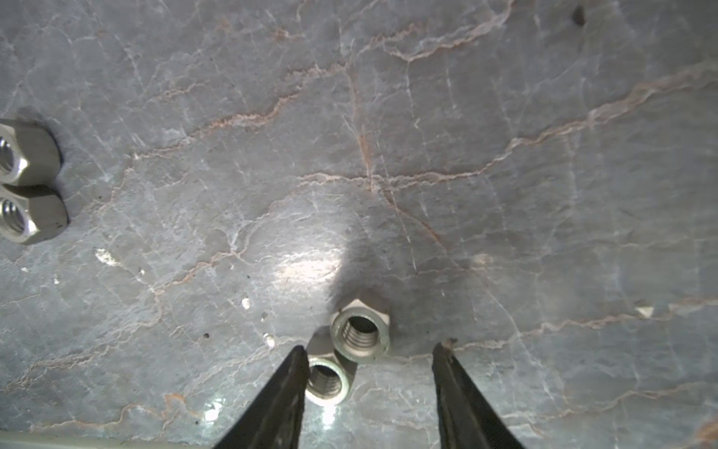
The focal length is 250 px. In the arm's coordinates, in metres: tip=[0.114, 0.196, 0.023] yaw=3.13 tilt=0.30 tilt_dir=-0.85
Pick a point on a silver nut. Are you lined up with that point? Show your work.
Silver nut: pixel (360, 318)
Spot straight below the gripper: (370, 340)
Gap right in the image ≈ -0.005 m
Gap up in the image ≈ 0.005 m
Image right, in the arm's axes = (cos(yaw), sin(yaw)) = (cos(3.13), sin(3.13)) = (-1.000, 0.012)
Image up, in the arm's axes = (-sin(yaw), cos(yaw)) = (-0.012, -1.000)
Move = gap right × image right + gap up × image up = -0.005 × (-1.000, 0.012) + 0.005 × (-0.012, -1.000) = (0.005, -0.005) m
New position = tip + move = (0.114, 0.196) + (0.005, -0.005) = (0.119, 0.191) m
Distance to move = √(0.005² + (-0.005)²) = 0.007 m
Lined up (within 0.02 m)? 0.007 < 0.02, so yes
